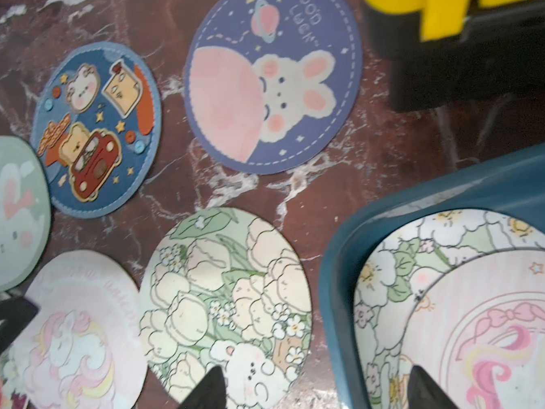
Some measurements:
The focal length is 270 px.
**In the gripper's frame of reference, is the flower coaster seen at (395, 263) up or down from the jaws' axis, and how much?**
0.035 m down

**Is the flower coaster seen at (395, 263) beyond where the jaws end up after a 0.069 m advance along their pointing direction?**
yes

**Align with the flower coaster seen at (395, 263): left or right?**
right

